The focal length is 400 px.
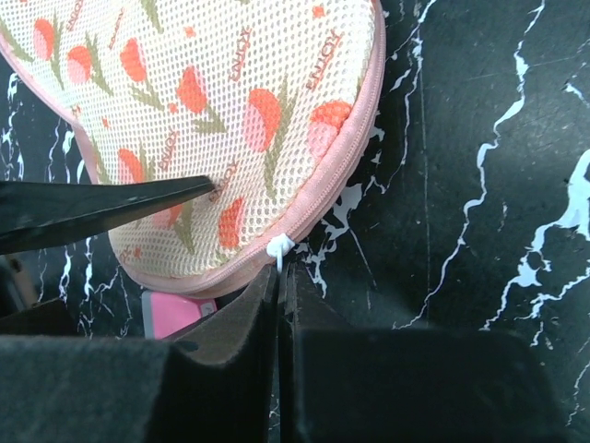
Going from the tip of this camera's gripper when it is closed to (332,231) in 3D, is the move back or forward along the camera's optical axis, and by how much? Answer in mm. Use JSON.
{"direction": "forward", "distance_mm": 60}

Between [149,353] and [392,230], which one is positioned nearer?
[149,353]

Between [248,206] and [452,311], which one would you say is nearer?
[248,206]

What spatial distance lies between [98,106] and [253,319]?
0.19 metres

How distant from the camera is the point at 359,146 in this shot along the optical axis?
13.9 cm

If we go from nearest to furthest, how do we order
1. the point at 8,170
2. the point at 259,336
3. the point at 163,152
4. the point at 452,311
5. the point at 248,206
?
the point at 259,336, the point at 248,206, the point at 452,311, the point at 163,152, the point at 8,170

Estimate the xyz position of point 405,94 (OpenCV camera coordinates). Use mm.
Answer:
(51, -58, 182)

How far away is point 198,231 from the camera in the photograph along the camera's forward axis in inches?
6.89

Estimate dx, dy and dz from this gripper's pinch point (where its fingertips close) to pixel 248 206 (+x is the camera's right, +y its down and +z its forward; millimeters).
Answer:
(-13, -25, 10)

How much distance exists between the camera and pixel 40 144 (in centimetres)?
36.5

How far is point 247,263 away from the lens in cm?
15.3

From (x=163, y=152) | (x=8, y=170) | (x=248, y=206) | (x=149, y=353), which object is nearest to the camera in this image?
(x=149, y=353)

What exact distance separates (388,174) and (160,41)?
13.0cm

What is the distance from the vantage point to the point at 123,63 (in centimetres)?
21.3

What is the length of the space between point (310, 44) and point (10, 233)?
119mm

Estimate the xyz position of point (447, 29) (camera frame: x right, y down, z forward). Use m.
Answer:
(0.065, -0.082, 0.170)

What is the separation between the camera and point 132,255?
0.648 ft

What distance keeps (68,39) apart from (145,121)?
0.08 meters

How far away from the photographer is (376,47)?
0.450 ft

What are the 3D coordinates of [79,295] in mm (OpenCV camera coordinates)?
(-189, 65, 352)

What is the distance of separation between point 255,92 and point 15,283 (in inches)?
4.94

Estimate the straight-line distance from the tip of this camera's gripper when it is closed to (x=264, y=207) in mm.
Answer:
25

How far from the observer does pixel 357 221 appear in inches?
7.92

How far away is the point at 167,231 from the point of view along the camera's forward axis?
189 millimetres

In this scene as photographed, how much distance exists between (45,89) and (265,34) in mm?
161

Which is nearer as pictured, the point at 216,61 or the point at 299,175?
the point at 299,175

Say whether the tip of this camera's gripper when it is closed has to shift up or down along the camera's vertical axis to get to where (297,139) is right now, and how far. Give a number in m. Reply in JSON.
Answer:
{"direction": "up", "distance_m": 0.049}
